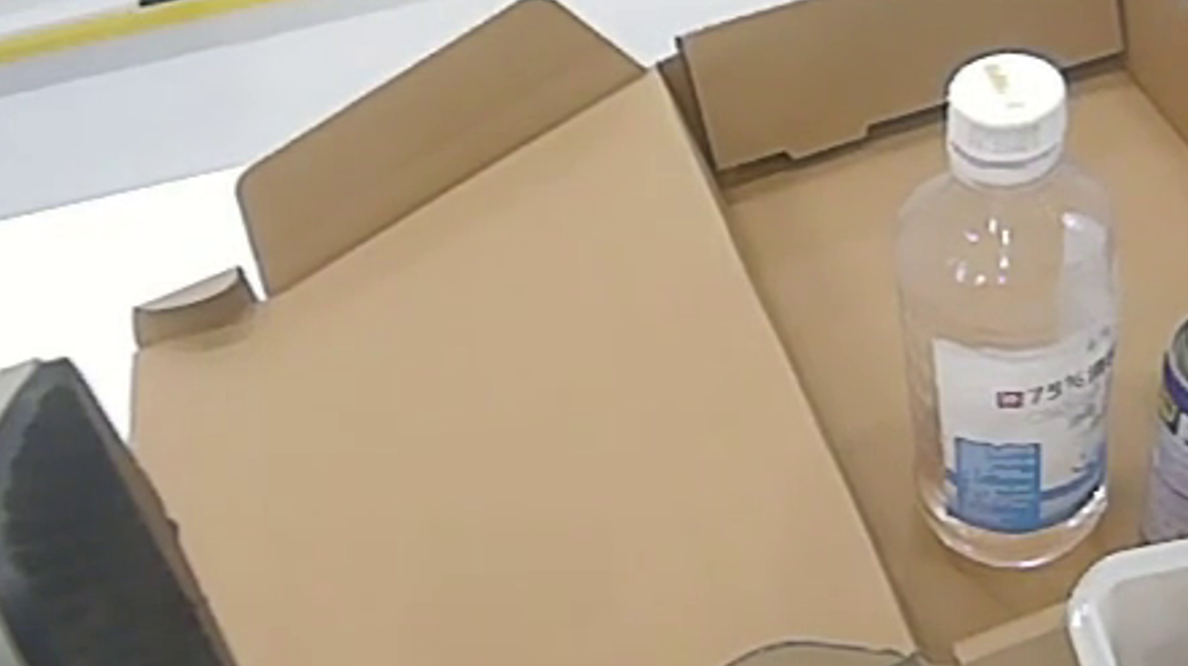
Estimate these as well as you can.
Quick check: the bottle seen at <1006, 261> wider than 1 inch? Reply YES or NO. YES
